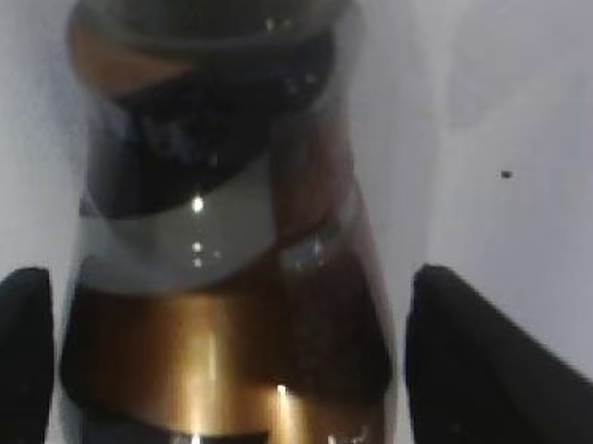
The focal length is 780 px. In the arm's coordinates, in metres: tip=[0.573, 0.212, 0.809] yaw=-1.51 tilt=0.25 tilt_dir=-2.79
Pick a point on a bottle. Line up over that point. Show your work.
Bottle: at (225, 367)
Spot straight below the gripper: (231, 324)
Offset right in the picture ~ -0.002 m
Offset up in the picture ~ 0.009 m (measured parallel to the ground, though from here the point appears below the landing spot)
Picture right, in the arm's axes = (cos(yaw), sin(yaw)) = (cos(-1.51), sin(-1.51)) = (0.061, -0.998)
Picture up, in the arm's axes = (-sin(yaw), cos(yaw)) = (0.998, 0.061)
Move = offset right * picture right + offset up * picture up = -0.002 * (0.061, -0.998) + 0.009 * (0.998, 0.061) = (0.009, 0.003) m
New position = tip + move = (0.573, 0.212) + (0.009, 0.003) = (0.582, 0.215) m
Length of the move = sqrt(0.009**2 + 0.003**2) = 0.009 m
Already lined up (within 0.02 m)? 0.009 < 0.02, so yes
